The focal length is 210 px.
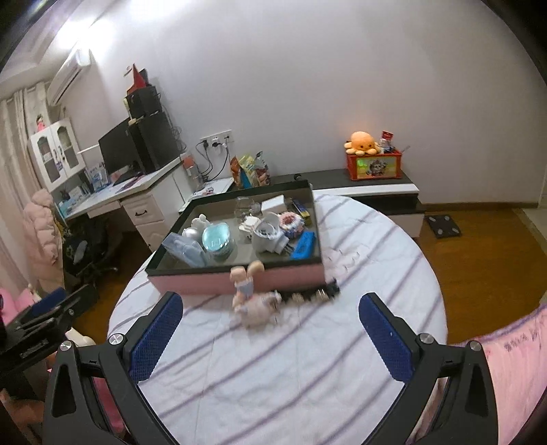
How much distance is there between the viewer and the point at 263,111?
1188 mm

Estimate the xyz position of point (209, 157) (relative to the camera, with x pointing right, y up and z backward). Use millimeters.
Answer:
(-443, 562, -1433)

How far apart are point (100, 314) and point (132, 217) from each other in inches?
37.89

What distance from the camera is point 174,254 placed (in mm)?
349

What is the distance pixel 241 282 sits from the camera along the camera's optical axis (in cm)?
24.6

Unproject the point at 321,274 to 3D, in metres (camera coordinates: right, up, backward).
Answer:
(0.066, -0.051, -0.261)

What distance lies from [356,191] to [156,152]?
1246 millimetres

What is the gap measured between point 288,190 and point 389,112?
1162 millimetres

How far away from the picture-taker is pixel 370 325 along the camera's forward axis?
0.299 ft

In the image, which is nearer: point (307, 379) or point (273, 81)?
point (307, 379)

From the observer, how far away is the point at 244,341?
0.786 feet

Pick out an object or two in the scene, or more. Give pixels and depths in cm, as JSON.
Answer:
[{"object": "dark toy train", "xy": [308, 294], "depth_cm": 27.1}, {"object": "low cabinet", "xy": [376, 185], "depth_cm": 106.4}, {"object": "pink-sided box", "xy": [205, 284], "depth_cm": 29.7}, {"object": "orange plush octopus", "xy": [364, 142], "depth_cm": 101.4}]

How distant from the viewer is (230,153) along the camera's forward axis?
140.4 centimetres

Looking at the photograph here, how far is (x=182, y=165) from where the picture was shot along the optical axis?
1.357 meters

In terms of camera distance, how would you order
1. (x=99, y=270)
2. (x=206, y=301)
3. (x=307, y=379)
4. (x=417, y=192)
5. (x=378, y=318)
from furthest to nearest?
(x=99, y=270) > (x=417, y=192) > (x=206, y=301) > (x=307, y=379) > (x=378, y=318)

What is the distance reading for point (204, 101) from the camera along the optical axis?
118.2cm

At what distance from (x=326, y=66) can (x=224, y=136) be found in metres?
0.829

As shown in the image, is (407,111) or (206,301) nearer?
(206,301)
